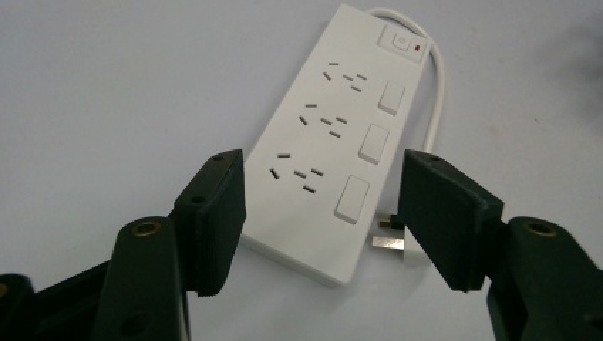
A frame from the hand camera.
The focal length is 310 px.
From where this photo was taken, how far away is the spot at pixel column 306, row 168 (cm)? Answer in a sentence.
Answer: The camera is 19.4cm from the spot at pixel column 306, row 168.
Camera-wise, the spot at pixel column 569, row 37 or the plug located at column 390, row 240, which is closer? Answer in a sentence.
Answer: It's the plug located at column 390, row 240.
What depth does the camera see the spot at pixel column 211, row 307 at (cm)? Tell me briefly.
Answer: 17.8cm, roughly.
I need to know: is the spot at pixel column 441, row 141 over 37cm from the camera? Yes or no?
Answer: No
